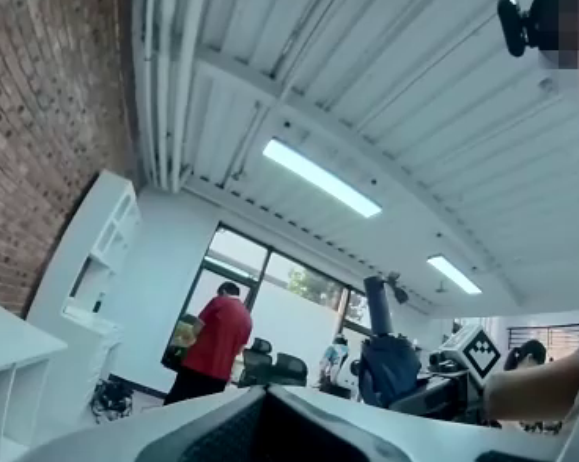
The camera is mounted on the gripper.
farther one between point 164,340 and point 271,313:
Point 271,313.
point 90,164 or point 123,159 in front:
Point 90,164.
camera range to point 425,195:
2.25 m.
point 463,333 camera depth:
0.31 m.
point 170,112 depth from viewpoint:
2.01 m.
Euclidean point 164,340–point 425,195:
3.35 m.
